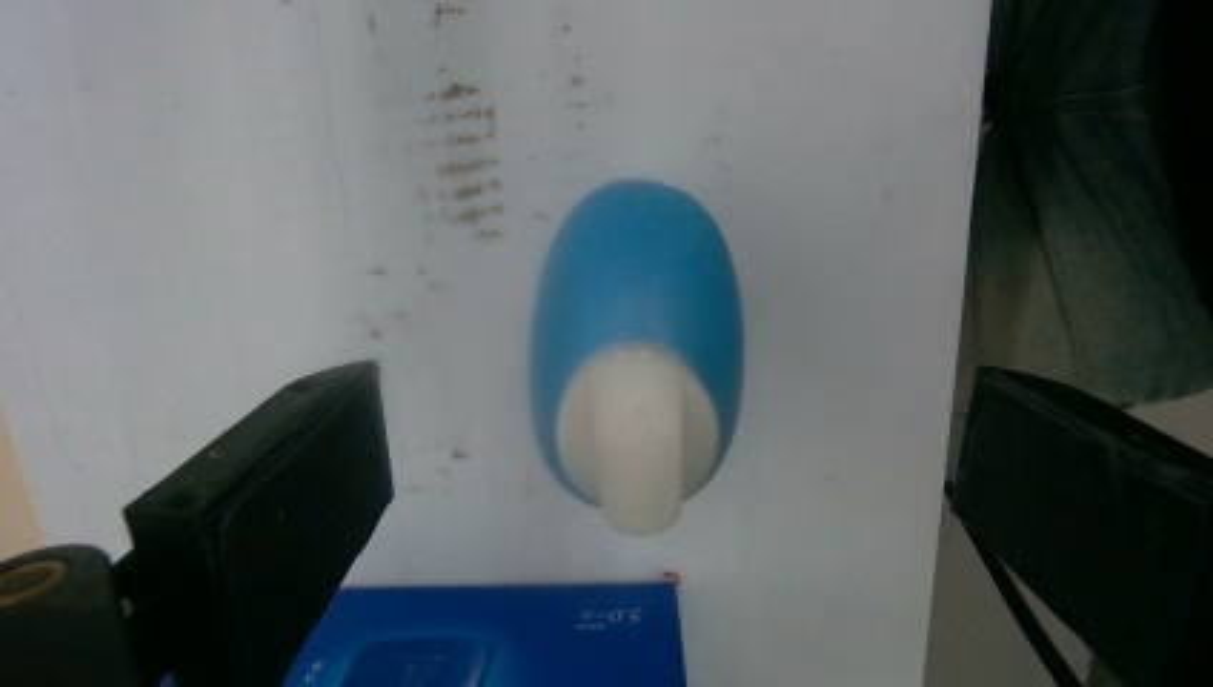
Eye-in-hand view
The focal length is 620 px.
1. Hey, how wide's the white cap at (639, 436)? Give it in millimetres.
Looks like 33 mm.
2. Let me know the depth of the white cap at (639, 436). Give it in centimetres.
It's about 11.7 cm away.
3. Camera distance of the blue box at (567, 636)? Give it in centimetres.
Roughly 30.7 cm.
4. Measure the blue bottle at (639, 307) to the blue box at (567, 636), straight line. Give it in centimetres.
The distance is about 23.0 cm.
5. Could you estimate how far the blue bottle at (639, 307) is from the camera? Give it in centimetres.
Looks like 13.7 cm.
